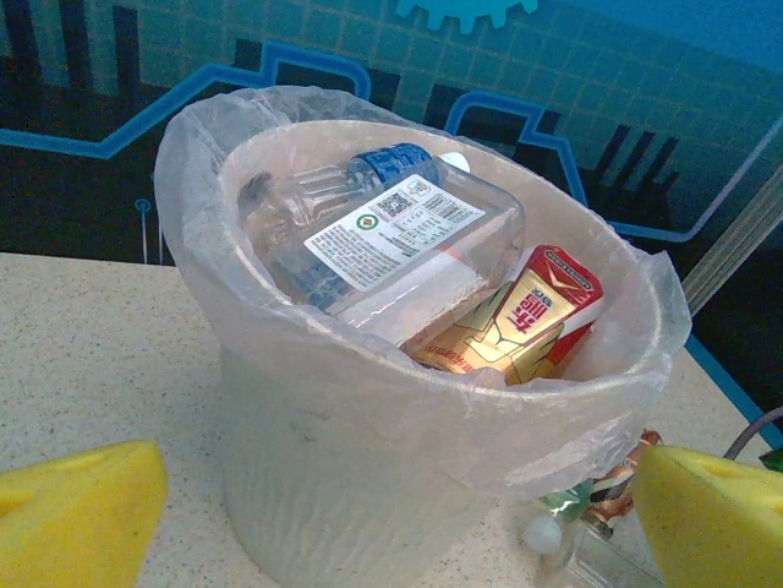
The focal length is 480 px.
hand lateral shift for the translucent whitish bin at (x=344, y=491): 0.03 m to the left
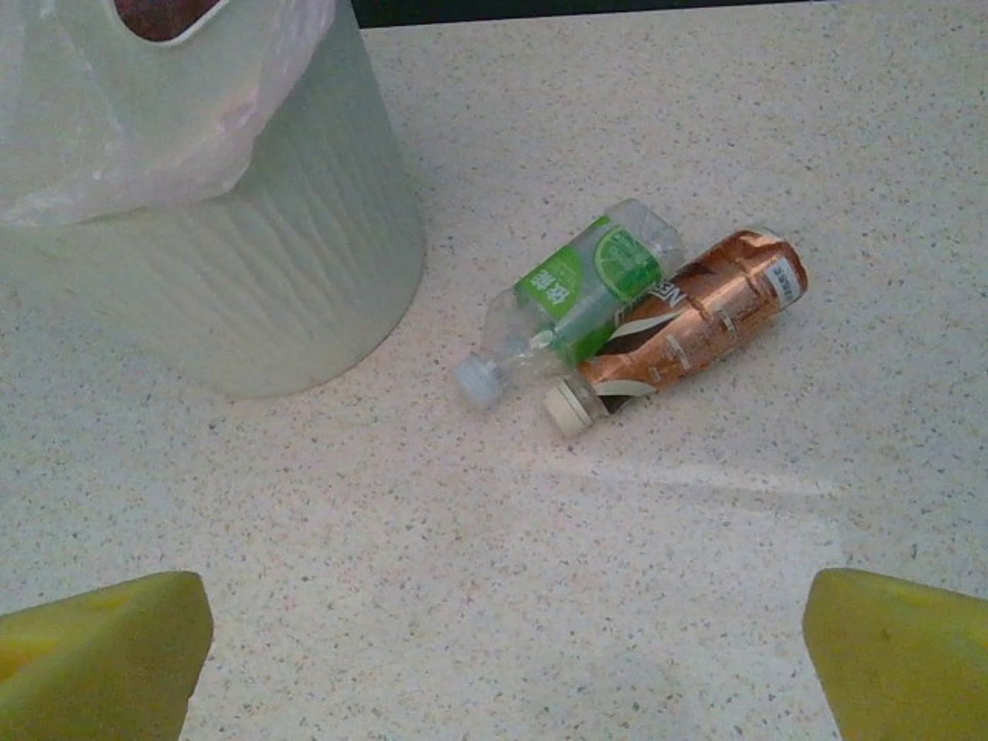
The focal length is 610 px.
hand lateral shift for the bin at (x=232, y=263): 0.13 m to the left
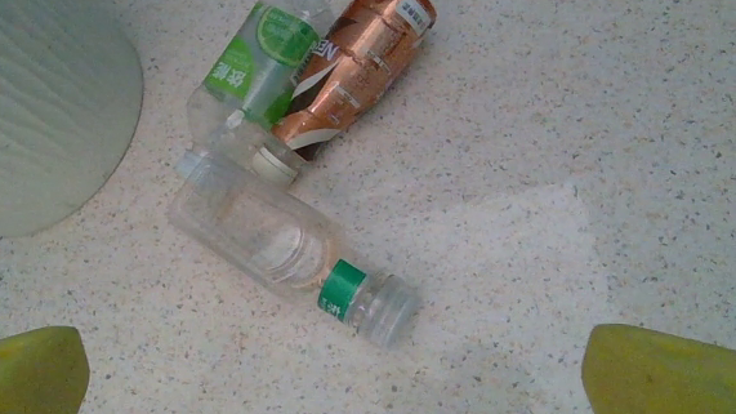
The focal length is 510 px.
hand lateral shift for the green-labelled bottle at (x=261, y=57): 0.05 m to the left
